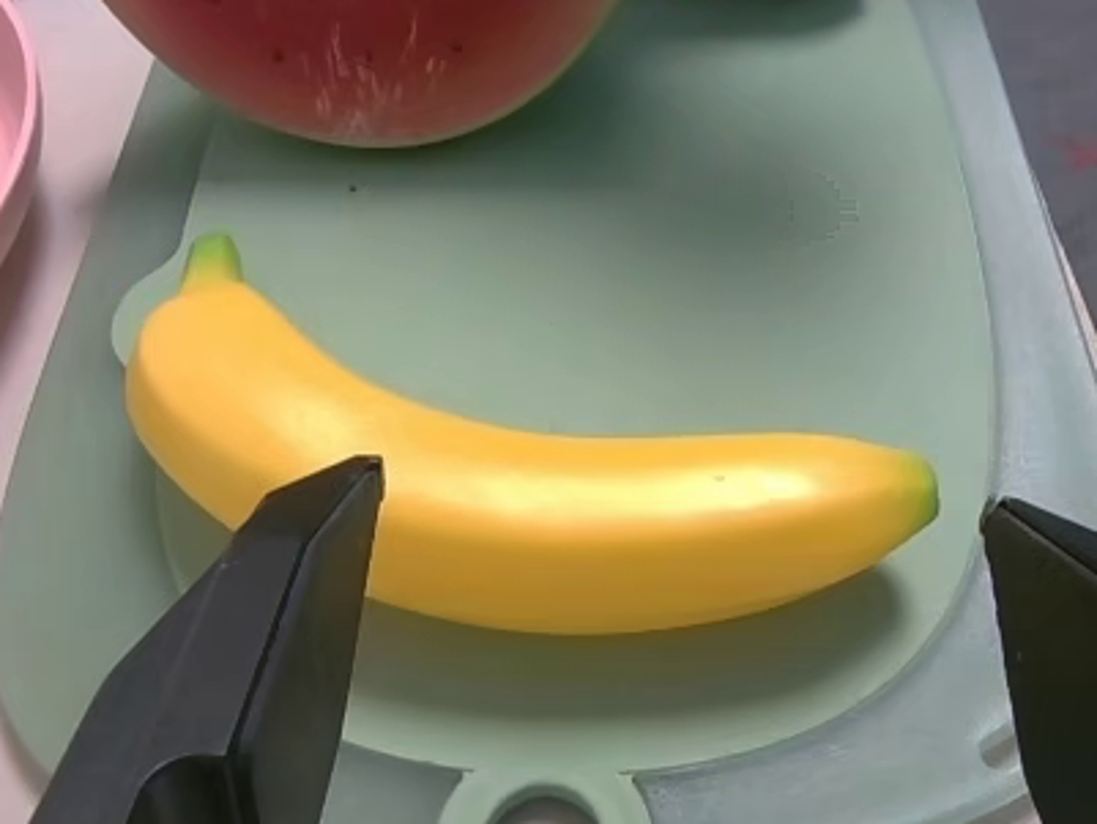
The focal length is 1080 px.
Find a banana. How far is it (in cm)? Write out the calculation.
Position in the image: (543, 510)
Opposite edges: (131, 367), (830, 586)
Apparent size = √((830 - 131)² + (586 - 367)²) = 733 px
Actual size ≈ 13.3 cm
Distance from the camera = focal length · actual size / apparent size = 1080 · 13.3 / 733 = 19.6 cm
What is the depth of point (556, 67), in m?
0.253
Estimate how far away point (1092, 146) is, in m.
1.206
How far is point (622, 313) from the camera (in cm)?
24.2
